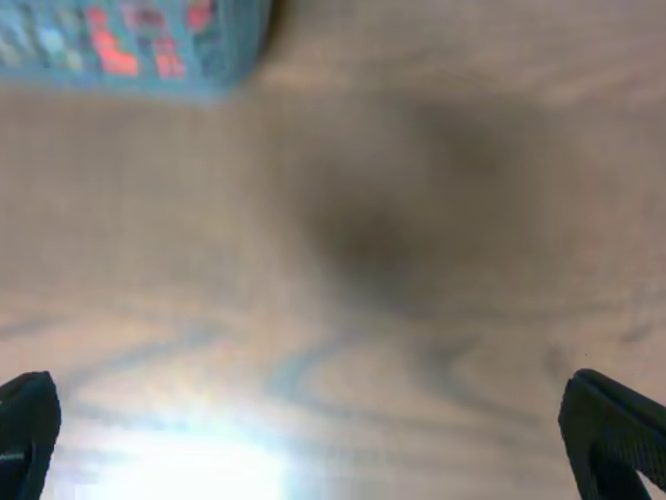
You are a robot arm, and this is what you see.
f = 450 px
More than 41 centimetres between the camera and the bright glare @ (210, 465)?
No
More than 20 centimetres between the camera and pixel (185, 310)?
Yes
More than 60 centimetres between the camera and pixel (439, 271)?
No
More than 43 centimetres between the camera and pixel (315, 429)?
No
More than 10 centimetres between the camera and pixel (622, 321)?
Yes
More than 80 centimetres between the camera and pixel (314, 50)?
No
